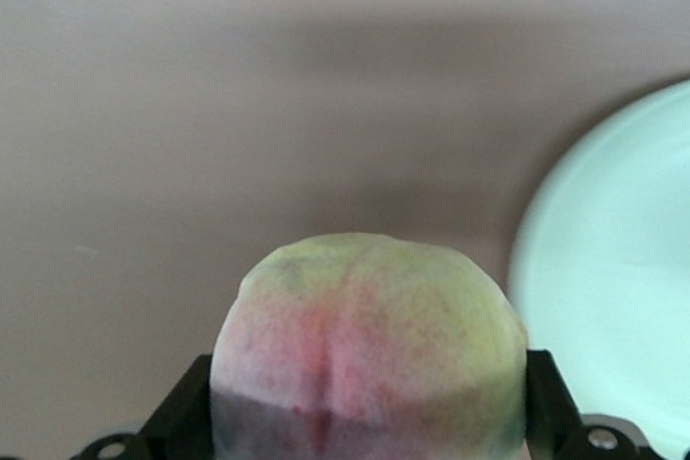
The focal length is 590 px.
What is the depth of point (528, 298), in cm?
31.0
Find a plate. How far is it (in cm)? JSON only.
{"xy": [680, 297], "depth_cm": 30.3}
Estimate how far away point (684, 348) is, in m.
0.307
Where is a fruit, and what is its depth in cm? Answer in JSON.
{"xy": [368, 362], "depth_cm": 11.9}
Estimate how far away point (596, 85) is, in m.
0.293
